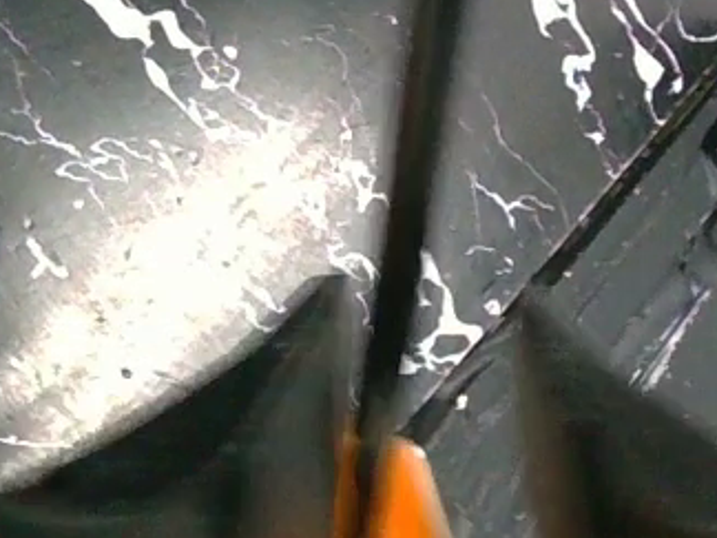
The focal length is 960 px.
The range from the camera to point (299, 492) is 3.7 inches.
The range from the camera to point (96, 421) is 12.2 inches.
The range from the camera to point (503, 328) is 15.2 inches.
The range from the camera to point (171, 78) is 12.5 inches.
The range from the camera to point (326, 373) is 4.2 inches.
The range from the camera to point (215, 508) is 2.5 inches.
